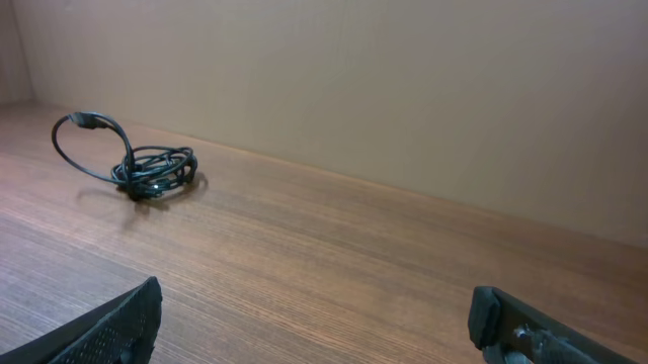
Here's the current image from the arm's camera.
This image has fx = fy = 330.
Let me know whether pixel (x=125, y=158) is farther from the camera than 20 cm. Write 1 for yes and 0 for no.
1

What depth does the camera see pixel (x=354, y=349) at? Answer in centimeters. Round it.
The depth is 30 cm.

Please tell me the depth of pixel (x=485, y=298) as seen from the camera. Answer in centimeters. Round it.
Approximately 9 cm.

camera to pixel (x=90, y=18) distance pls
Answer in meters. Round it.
The camera is 0.73 m from pixel (x=90, y=18).

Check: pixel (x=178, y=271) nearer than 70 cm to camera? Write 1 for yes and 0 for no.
1

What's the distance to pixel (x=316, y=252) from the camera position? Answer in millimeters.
Looks like 419 mm.

